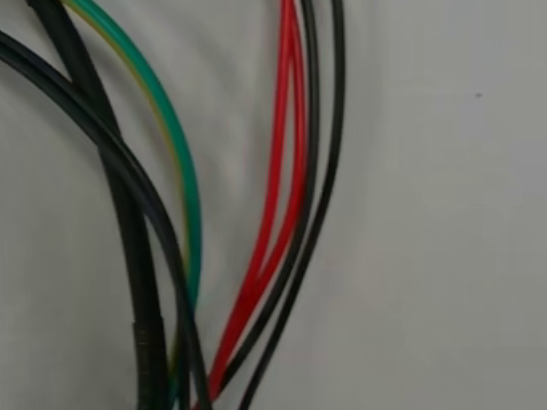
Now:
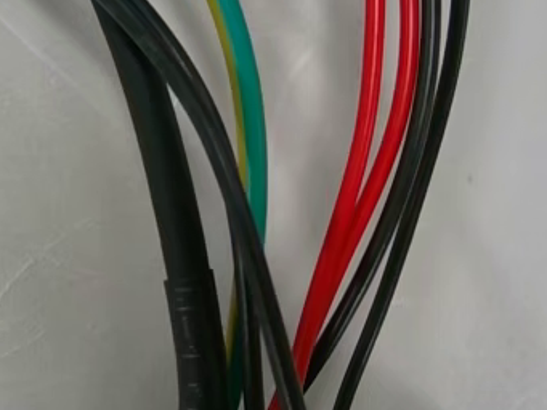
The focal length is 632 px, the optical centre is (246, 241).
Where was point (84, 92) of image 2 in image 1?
[82, 183]
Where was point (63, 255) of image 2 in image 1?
[60, 290]
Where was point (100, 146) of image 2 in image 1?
[91, 219]
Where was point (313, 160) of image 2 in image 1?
[236, 235]
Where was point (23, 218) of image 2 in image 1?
[34, 264]
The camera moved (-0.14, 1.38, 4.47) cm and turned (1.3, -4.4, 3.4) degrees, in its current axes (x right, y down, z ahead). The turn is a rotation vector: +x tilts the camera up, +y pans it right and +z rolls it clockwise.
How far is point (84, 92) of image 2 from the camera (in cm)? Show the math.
Match in image 1: (82, 183)
Lens distortion: small
Without the rotation = (82, 183) rotated by (-1.3, 4.4, -3.4) degrees = (130, 207)
Shift in y = 207 − 92 = 115 px
Pixels from centre = 207 − 241 = -34 px
Depth = (focal length × move down − pixels from centre × move ahead) ÷ shift = (632 × 1.38 − (-34) × 4.47) ÷ 115 = (872.16 − (-151.98)) ÷ 115 = 1024.14 ÷ 115 = 8.9 cm
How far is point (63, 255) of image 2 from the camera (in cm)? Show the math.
Match in image 1: (60, 290)
Lens distortion: small
Without the rotation = (60, 290) rotated by (-1.3, 4.4, -3.4) degrees = (115, 313)
Shift in y = 313 − 255 = 58 px
Pixels from centre = 313 − 241 = 72 px
Depth = (focal length × move down − pixels from centre × move ahead) ÷ shift = (632 × 1.38 − 72 × 4.47) ÷ 58 = (872.16 − 321.84) ÷ 58 = 550.32 ÷ 58 = 9.5 cm
